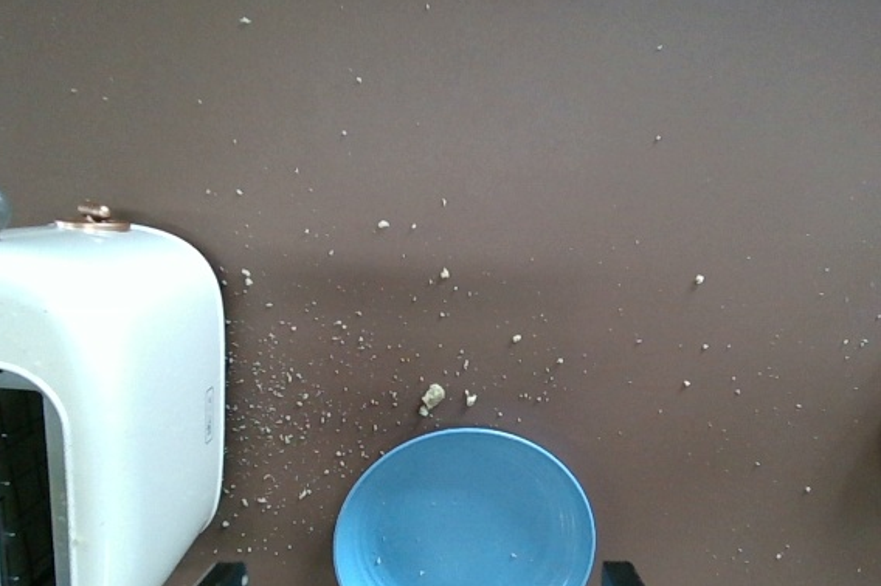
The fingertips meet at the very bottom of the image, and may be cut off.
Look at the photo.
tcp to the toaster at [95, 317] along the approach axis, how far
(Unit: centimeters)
10.6 centimeters
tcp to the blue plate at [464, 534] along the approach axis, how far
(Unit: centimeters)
29.5 centimeters
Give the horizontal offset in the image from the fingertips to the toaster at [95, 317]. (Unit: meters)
0.154 meters to the left
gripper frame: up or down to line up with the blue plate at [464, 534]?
down
